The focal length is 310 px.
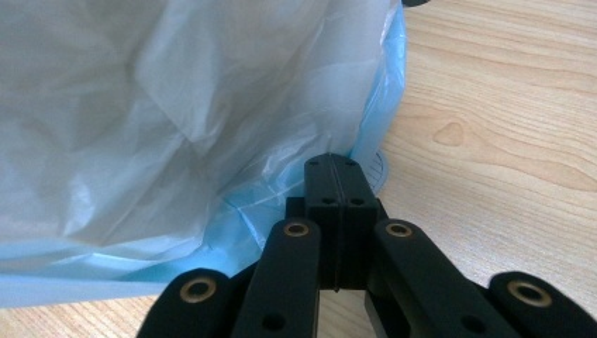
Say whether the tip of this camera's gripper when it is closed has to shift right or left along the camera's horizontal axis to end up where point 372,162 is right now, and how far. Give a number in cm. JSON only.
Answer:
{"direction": "right", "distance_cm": 2.1}

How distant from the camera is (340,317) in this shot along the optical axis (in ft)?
0.340

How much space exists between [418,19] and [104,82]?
18.2 cm

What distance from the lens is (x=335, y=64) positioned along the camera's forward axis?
83 millimetres

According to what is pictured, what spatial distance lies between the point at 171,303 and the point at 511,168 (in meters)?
0.134

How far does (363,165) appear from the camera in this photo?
0.384 feet

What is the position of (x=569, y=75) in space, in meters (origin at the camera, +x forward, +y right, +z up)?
(0.147, 0.131, 0.045)

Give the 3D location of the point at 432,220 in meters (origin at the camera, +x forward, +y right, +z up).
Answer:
(0.118, 0.052, -0.020)

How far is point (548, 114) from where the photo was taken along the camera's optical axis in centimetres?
13.7

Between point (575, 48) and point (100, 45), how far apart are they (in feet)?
0.680

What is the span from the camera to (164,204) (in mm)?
61

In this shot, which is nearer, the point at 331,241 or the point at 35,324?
the point at 331,241

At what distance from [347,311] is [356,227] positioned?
0.143 ft

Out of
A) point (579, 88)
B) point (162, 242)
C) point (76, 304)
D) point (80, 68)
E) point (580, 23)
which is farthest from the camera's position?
point (580, 23)

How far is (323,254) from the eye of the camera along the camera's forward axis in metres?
0.079

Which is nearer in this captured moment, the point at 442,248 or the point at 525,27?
the point at 442,248

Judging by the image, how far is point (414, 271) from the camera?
2.29 inches

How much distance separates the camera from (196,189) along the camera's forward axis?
2.72 inches

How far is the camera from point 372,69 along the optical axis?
0.087m

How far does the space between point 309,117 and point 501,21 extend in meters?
0.153

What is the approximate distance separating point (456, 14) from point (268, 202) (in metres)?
0.165

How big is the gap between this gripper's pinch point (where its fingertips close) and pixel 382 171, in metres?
0.029

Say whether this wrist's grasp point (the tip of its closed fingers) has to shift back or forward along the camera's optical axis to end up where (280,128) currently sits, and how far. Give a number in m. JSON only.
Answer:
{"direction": "back", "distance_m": 0.024}

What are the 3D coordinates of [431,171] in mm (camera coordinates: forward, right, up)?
(129, 56, -1)

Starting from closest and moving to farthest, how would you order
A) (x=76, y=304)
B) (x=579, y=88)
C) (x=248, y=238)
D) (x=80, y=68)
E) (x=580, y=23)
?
(x=80, y=68) < (x=248, y=238) < (x=76, y=304) < (x=579, y=88) < (x=580, y=23)

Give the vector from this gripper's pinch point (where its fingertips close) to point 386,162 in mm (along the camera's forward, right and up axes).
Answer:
(16, 28, 9)

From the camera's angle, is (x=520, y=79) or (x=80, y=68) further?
(x=520, y=79)
